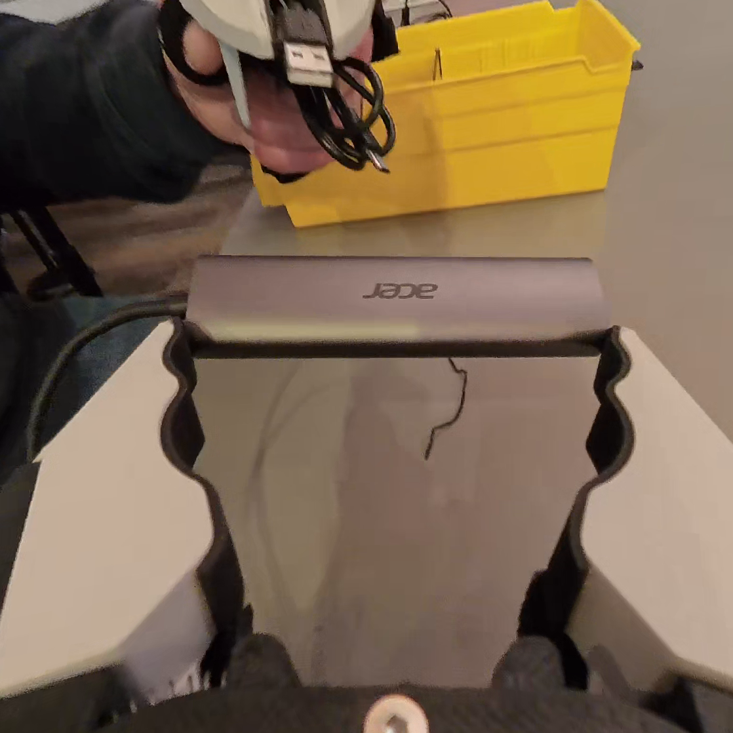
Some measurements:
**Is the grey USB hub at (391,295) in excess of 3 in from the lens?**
Yes.

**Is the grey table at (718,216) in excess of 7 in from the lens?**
Yes.

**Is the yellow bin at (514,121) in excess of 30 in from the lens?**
No.

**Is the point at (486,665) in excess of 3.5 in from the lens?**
Yes.

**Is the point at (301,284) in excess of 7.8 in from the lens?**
No.

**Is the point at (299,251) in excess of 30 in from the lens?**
No.

